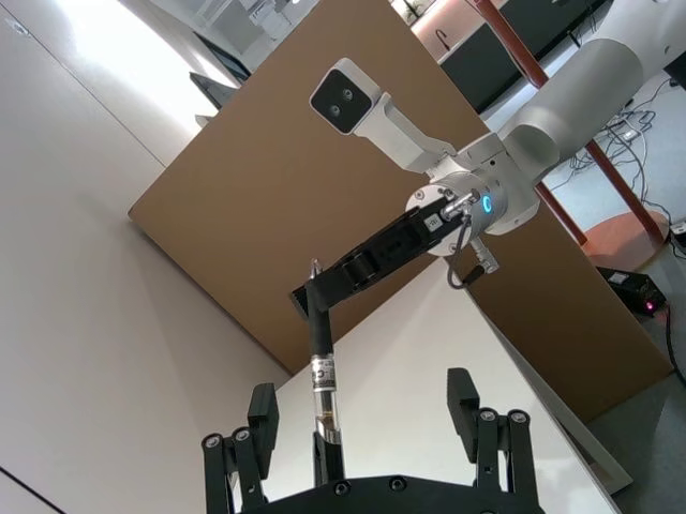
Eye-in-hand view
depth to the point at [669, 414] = 38.7 in
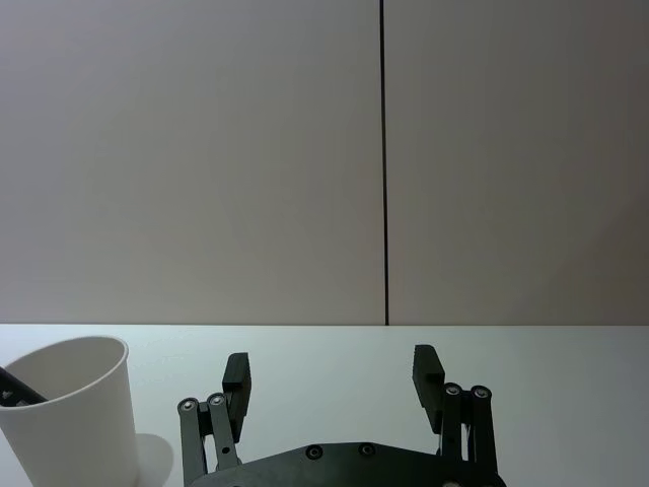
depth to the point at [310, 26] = 16.3 in
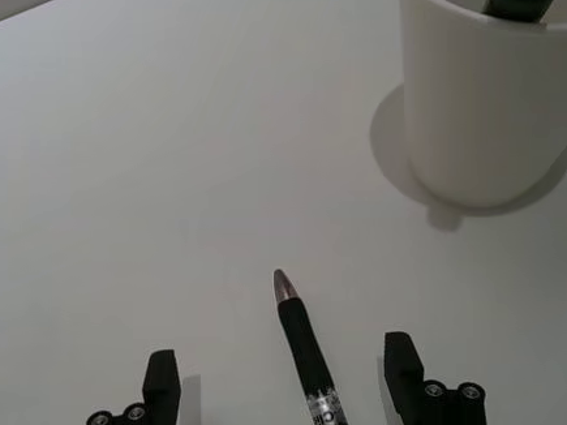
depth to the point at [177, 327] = 8.4 in
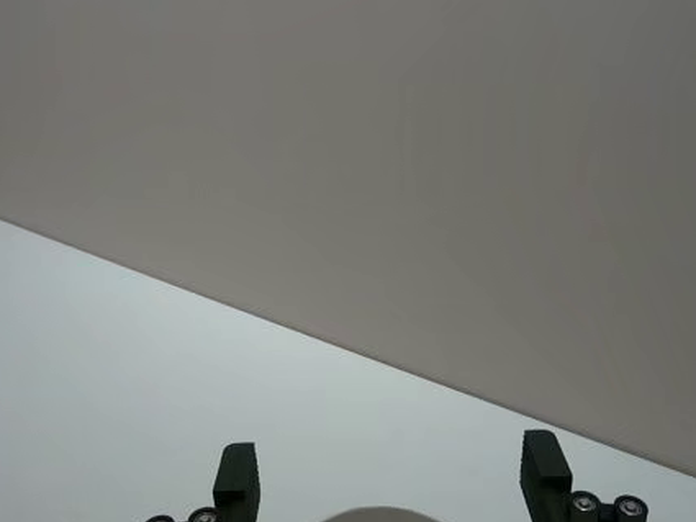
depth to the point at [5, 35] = 23.5 in
